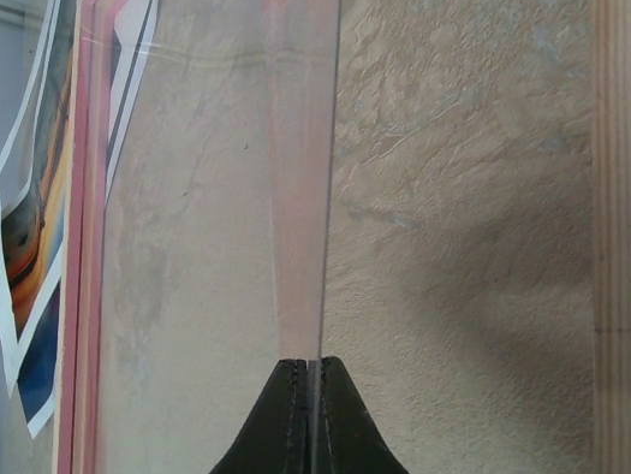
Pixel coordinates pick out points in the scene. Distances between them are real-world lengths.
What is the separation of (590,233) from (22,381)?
493 mm

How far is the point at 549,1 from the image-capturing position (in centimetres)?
9.0

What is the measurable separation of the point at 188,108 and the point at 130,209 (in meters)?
0.086

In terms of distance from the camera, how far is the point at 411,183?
4.51 inches

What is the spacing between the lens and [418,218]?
11.3 cm

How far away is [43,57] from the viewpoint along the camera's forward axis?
50.6 centimetres

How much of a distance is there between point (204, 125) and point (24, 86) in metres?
0.598

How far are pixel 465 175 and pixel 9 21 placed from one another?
2.701 feet

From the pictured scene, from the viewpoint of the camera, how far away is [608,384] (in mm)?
79

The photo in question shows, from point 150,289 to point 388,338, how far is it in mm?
160

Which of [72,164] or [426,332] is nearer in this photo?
[426,332]

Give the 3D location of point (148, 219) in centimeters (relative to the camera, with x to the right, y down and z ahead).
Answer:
(-8.9, -0.9, 24.8)

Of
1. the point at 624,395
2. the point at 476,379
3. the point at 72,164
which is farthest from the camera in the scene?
the point at 72,164

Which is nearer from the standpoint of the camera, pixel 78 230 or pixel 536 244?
pixel 536 244

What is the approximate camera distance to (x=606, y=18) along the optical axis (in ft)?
0.269

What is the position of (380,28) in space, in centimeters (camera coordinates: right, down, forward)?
(1.7, -5.6, 12.4)

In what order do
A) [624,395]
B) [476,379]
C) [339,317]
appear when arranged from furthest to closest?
[339,317] > [476,379] > [624,395]

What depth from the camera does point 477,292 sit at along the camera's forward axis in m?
0.100

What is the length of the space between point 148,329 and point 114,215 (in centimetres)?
8.8

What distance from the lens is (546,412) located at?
3.48 inches

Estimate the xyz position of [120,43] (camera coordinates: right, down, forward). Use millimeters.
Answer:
(-126, -125, 296)

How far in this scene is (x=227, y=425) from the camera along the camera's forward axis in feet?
0.581
